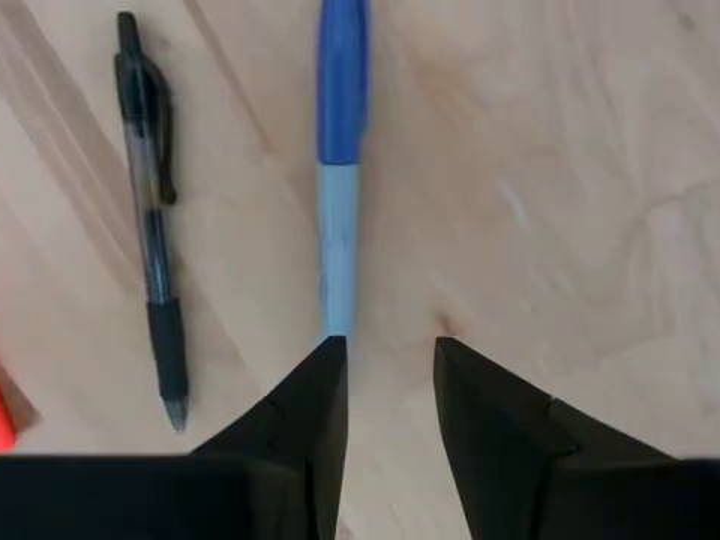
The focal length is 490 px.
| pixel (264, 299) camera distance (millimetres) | 172 |
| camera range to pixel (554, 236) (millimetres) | 159 |
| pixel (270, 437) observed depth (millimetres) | 61 |
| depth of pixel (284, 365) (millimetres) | 182 |
